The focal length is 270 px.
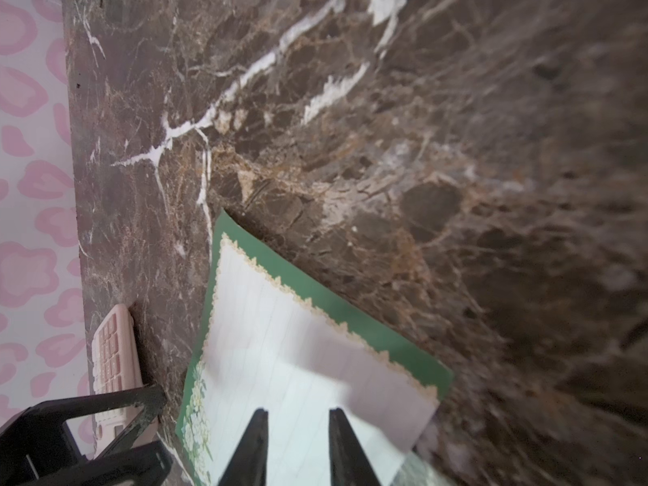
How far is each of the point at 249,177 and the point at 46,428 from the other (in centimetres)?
19.9

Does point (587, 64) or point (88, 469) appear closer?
point (587, 64)

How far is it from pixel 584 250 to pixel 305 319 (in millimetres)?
85

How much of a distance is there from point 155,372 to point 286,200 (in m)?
0.203

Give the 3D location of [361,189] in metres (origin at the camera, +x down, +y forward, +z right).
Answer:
(-0.017, 0.096, 0.013)

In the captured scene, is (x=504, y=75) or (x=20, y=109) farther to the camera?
(x=20, y=109)

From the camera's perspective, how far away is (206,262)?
0.158 m

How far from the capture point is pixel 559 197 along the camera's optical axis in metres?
0.069

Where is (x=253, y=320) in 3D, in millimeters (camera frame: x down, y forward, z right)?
(36, 131, -35)

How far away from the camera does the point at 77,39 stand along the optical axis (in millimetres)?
272

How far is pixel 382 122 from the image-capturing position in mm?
90

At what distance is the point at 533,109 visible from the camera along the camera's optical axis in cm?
7.0

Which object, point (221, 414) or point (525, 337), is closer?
point (525, 337)

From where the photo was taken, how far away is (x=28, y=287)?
363 millimetres

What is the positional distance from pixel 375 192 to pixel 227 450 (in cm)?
15.8

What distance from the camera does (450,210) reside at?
3.20 inches

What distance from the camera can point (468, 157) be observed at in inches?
3.06

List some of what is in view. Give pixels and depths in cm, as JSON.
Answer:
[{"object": "pink calculator", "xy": [116, 357], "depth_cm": 21.8}]
